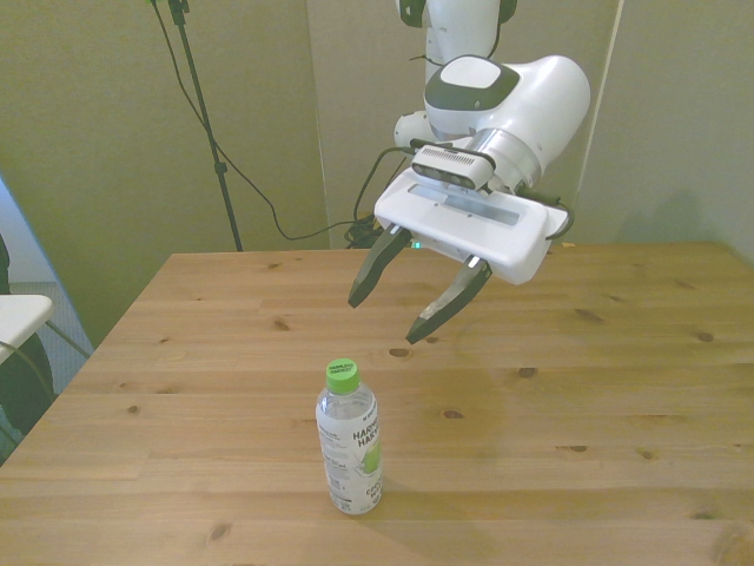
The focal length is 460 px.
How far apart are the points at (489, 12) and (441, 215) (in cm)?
34.6
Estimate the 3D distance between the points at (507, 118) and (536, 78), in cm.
5.8
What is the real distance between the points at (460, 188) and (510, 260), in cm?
11.0
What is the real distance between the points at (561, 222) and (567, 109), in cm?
13.6
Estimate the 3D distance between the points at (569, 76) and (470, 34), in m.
0.22
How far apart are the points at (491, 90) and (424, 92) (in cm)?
8.3
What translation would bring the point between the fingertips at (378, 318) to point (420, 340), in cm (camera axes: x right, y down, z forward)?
3.9, 1.8, -2.5
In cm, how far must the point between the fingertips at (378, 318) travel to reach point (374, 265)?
6.1
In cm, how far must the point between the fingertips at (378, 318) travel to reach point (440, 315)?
6.4
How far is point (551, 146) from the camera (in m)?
0.48
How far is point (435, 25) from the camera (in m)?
0.65
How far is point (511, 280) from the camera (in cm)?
42.2
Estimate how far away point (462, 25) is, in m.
0.64
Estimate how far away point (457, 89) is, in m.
0.49
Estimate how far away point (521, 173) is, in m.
0.46
